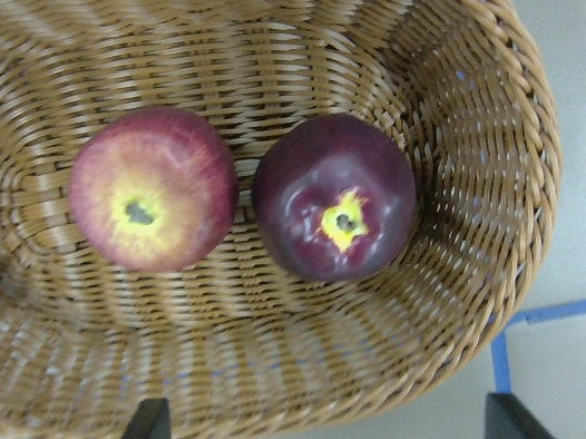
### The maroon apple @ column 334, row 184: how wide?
That'd be about 0.070 meters.

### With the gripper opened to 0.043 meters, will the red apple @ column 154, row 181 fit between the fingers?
No.

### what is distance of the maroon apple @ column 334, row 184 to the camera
0.206 meters.

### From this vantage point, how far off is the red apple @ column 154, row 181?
Depth: 0.214 meters.

